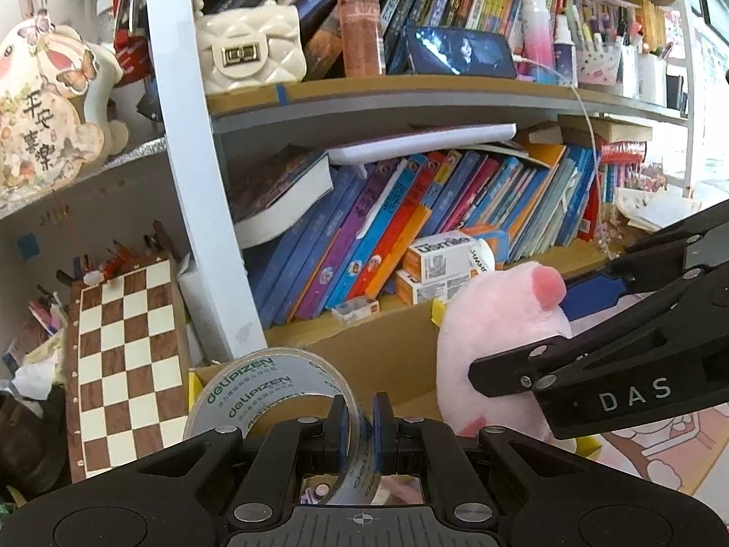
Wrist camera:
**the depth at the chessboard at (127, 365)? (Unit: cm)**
31.8

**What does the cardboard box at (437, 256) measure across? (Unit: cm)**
5.8

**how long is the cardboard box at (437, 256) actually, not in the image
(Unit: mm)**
90

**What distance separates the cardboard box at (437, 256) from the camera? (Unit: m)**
0.451

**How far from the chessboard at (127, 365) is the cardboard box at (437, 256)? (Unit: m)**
0.372

